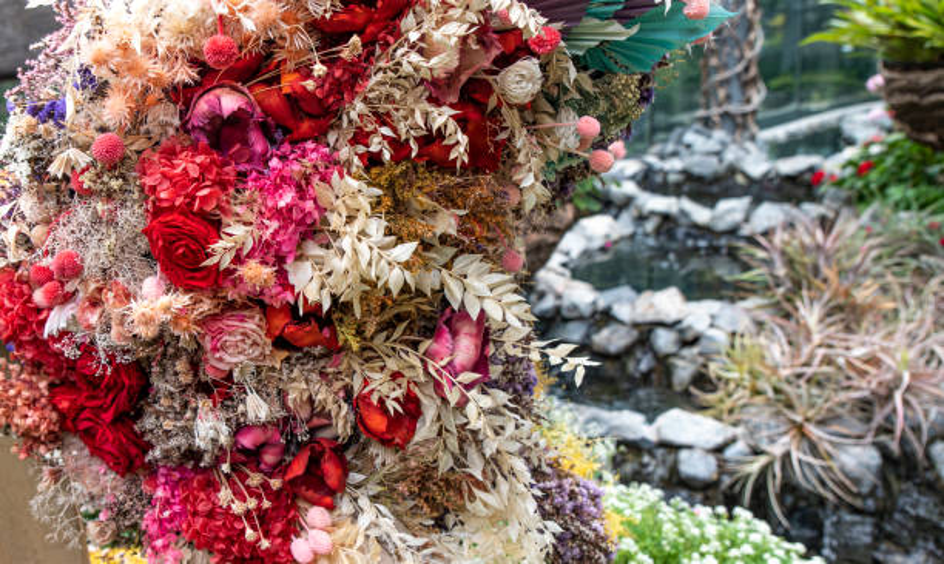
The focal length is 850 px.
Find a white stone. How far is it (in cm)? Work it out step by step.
Location: (693, 430)
Edges: (653, 424), (736, 436)
Size in pixels = sqrt((736 - 653)^2 + (436 - 424)^2) = 84 px
Actual size ≈ 26.4 cm
Depth = focal length * actual size / size in pixels = 850 * 26.4 / 84 = 267.1 cm
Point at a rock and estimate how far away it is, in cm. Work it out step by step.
Location: (614, 424)
Edges: (571, 407), (654, 435)
Size in pixels = sqrt((654 - 571)^2 + (435 - 407)^2) = 88 px
Actual size ≈ 28.6 cm
Depth = focal length * actual size / size in pixels = 850 * 28.6 / 88 = 276.2 cm
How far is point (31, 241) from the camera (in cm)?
111.4
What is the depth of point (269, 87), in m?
1.054
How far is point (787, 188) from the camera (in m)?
4.152
